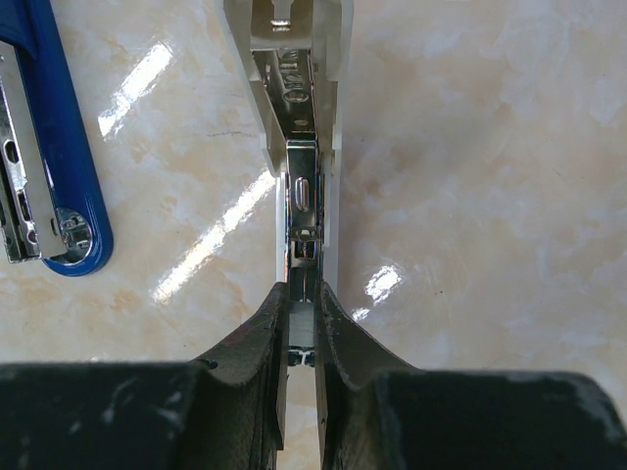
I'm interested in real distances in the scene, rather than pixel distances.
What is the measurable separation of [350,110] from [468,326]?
0.123 m

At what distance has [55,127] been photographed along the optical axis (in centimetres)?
17.8

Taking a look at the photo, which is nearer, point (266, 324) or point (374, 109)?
point (266, 324)

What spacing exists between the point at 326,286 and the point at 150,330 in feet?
0.378

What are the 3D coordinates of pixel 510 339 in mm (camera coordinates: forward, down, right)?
(194, 51, 100)

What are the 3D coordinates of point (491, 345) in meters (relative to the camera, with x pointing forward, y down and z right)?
(0.195, 0.055, 0.091)

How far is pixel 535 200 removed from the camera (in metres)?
0.184

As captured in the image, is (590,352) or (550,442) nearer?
(550,442)

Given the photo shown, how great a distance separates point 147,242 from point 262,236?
59mm

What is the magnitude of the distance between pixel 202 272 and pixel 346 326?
0.381 ft

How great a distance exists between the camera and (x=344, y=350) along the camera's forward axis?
0.276ft

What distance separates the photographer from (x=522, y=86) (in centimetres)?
17.6

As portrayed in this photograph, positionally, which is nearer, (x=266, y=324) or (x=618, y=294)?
(x=266, y=324)

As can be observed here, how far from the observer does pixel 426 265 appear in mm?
190

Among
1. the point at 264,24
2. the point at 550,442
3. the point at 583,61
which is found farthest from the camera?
the point at 583,61

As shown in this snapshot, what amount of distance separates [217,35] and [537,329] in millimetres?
213

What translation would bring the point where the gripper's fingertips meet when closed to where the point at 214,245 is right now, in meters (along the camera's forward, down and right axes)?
(0.044, -0.017, -0.046)

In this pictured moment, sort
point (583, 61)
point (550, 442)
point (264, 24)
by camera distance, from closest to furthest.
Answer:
point (550, 442), point (264, 24), point (583, 61)

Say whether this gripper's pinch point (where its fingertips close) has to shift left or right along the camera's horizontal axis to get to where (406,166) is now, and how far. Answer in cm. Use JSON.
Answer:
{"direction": "right", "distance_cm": 4.8}

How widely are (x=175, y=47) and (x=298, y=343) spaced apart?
0.148 m

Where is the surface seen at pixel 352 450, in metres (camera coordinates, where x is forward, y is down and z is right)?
(0.054, 0.030, 0.006)

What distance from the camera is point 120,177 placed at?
190mm

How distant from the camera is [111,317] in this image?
20.1 cm

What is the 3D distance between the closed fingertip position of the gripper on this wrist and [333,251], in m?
0.041

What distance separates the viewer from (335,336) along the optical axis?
9.2cm

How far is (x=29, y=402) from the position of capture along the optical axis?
0.031 meters

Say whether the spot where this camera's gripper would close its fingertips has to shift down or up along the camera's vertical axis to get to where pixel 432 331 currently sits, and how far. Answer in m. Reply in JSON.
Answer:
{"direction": "down", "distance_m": 0.027}
